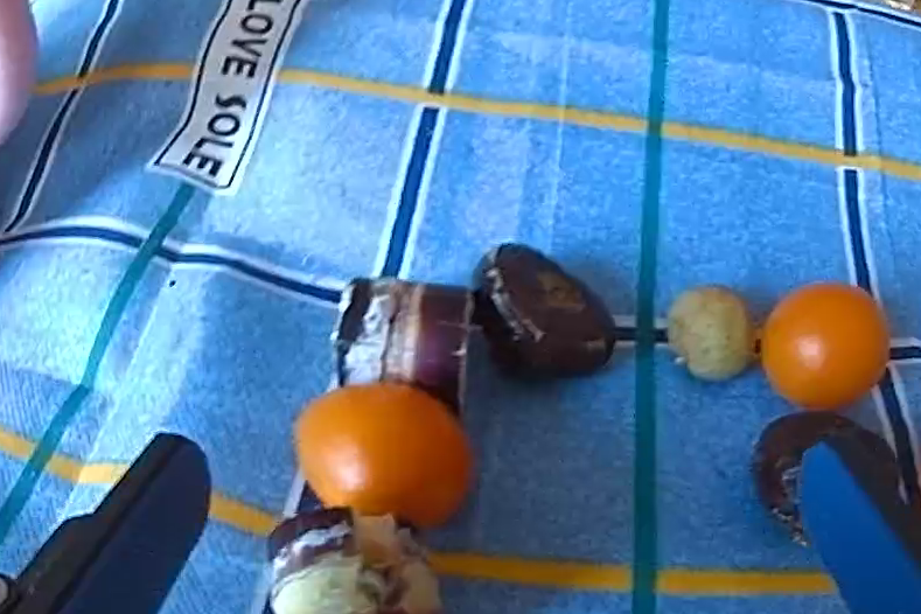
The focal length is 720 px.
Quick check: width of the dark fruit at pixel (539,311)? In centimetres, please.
It measures about 4.1 centimetres.
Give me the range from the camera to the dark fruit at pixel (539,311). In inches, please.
I'd estimate 7.0 inches.
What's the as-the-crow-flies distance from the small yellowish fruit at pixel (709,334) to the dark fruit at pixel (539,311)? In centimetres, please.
Straight line: 4.6 centimetres.
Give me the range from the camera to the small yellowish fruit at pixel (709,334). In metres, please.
Approximately 0.182 metres.
